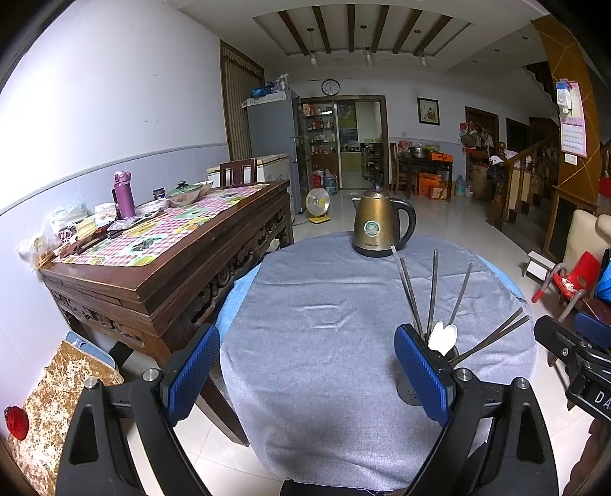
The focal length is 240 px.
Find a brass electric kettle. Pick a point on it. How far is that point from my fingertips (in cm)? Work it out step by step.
Where the fingertips would meet: pixel (304, 323), depth: about 13.1 cm
Brass electric kettle: pixel (376, 233), depth: about 71.6 cm
Ahead = object depth - fingertip depth = 71.6 - 13.1 = 58.5 cm
Right of the fingertips: about 22.7 cm
Down from the fingertips: about -12.5 cm
Straight-line distance = sqrt(ahead^2 + right^2 + down^2) = sqrt(58.5^2 + 22.7^2 + (-12.5)^2) = 64.0 cm
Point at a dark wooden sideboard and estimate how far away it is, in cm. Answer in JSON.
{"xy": [153, 307], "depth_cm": 35.1}
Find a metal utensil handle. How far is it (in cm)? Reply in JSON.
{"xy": [455, 314], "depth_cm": 29.4}
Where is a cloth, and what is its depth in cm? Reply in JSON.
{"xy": [310, 367], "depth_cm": 39.9}
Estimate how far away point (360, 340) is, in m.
0.446
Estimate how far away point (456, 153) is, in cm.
380.1
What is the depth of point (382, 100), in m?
3.662
